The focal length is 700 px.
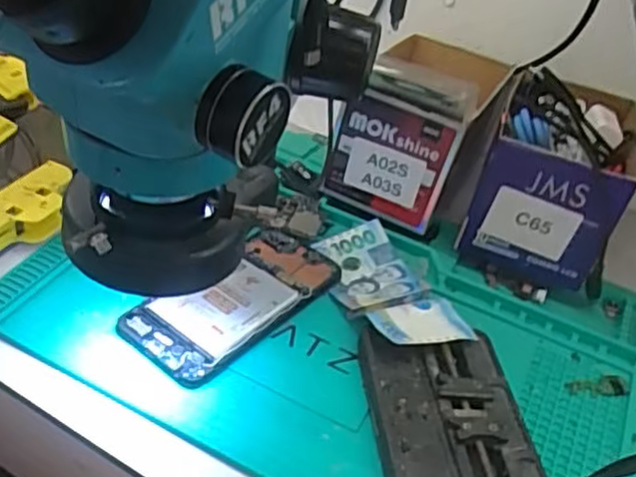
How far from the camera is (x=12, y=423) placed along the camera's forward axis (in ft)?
1.36

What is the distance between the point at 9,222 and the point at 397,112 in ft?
0.94

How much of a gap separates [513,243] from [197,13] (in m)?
0.38

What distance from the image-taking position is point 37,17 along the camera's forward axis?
0.19m

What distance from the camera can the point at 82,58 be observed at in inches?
8.41

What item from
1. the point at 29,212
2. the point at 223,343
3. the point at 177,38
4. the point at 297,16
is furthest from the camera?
the point at 29,212

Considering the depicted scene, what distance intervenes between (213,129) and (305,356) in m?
0.24

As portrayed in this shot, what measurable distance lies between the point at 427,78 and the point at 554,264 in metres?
0.16

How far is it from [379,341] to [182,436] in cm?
14.3

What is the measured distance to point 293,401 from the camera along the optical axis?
1.402 feet

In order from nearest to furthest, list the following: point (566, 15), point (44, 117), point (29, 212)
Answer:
point (29, 212) → point (566, 15) → point (44, 117)

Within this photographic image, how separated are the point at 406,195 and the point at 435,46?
0.624 ft

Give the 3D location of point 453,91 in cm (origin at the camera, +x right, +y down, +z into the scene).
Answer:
(9.0, -9.9, 50.7)

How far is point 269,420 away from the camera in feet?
1.35

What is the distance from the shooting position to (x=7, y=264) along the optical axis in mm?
469

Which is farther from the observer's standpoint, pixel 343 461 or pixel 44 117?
pixel 44 117

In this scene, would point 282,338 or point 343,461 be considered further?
point 282,338

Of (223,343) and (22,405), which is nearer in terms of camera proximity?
(22,405)

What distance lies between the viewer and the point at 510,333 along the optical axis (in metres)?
0.52

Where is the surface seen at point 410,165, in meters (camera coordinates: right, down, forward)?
(0.067, -0.054, 0.545)

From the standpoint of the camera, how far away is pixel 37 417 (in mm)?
395

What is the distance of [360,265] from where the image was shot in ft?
1.75

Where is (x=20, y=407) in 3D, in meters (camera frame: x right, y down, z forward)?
(-0.178, 0.101, 0.396)
